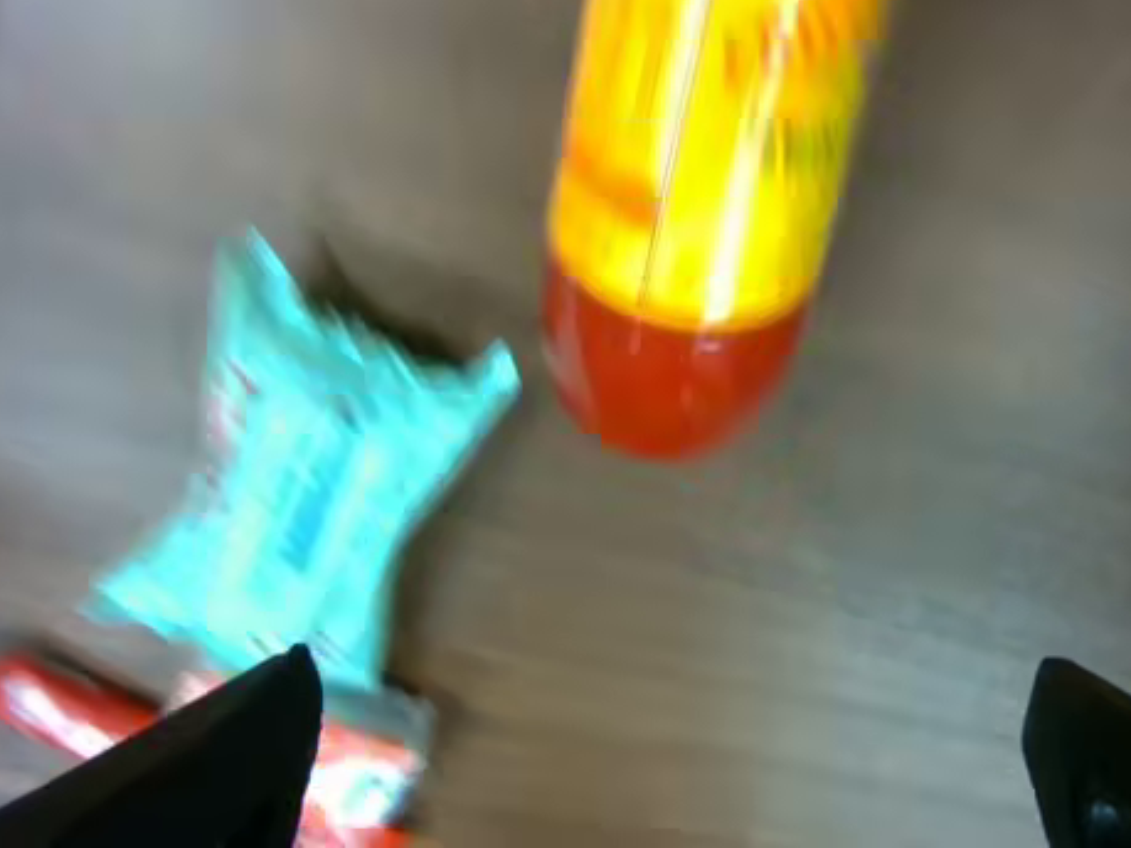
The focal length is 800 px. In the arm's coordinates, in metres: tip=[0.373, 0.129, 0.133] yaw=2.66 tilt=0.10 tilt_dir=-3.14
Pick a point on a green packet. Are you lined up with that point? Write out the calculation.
Green packet: at (348, 427)
Going straight down, the gripper lands at: (630, 333)
Error right in the image ≈ -0.070 m
Error up in the image ≈ -0.011 m
Image right, in the arm's axes = (cos(yaw), sin(yaw)) = (cos(2.66), sin(2.66)) = (-0.886, 0.463)
Image up, in the arm's axes = (-sin(yaw), cos(yaw)) = (-0.463, -0.886)
Move = error right × image right + error up × image up = -0.070 × (-0.886, 0.463) + (-0.011) × (-0.463, -0.886) = (0.067, -0.023) m
Target = tip + move = (0.373, 0.129) + (0.067, -0.023) = (0.440, 0.106) m
Distance to move = √(0.067² + (-0.023)²) = 0.071 m
Lined up (within 0.02 m)? 0.071 ≥ 0.02, so no
